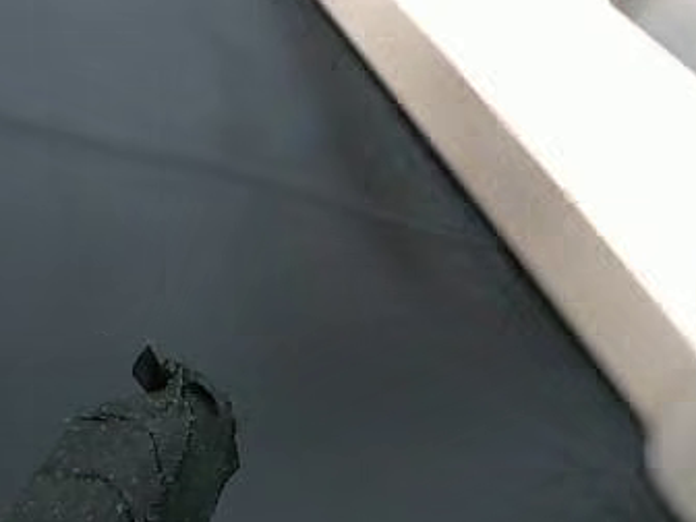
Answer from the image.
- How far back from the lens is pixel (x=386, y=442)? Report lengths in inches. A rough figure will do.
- approx. 8 in
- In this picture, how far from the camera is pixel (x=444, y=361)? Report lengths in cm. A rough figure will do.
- approx. 24 cm
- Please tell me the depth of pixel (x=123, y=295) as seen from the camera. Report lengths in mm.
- approx. 208 mm
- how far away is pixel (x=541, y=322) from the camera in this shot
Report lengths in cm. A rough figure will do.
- approx. 28 cm
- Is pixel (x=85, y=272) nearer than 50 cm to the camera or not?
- yes
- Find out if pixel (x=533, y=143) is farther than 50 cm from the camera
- no
